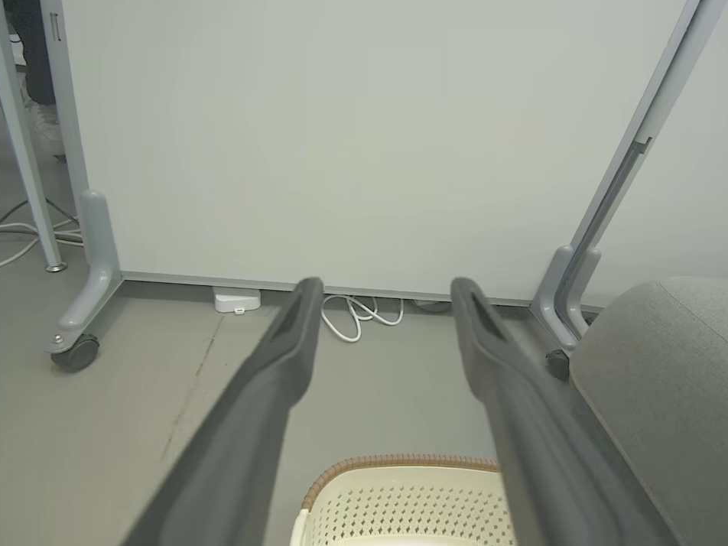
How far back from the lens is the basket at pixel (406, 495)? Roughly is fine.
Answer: Approx. 0.45 metres
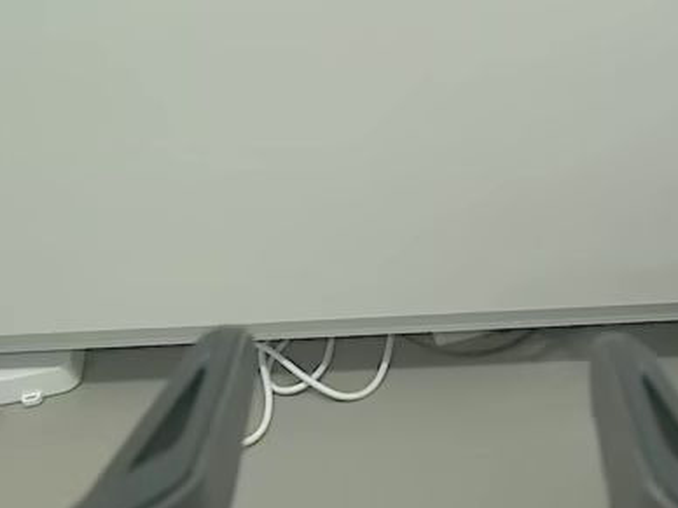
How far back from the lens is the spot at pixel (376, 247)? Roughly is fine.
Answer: Approx. 0.76 metres
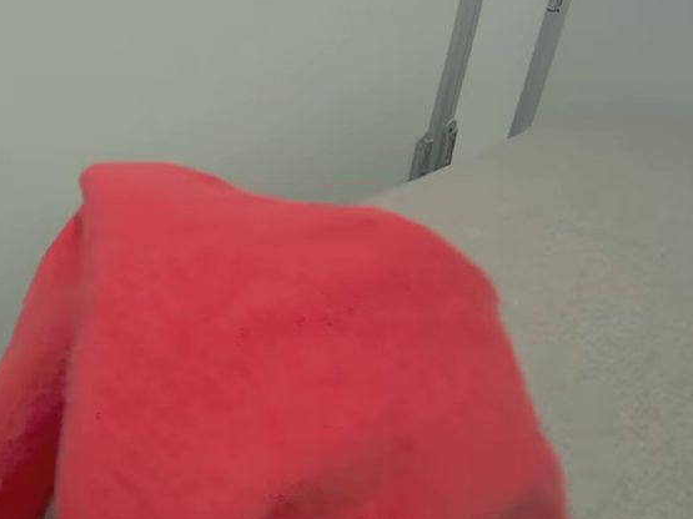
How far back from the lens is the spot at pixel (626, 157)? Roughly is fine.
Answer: Approx. 0.73 metres
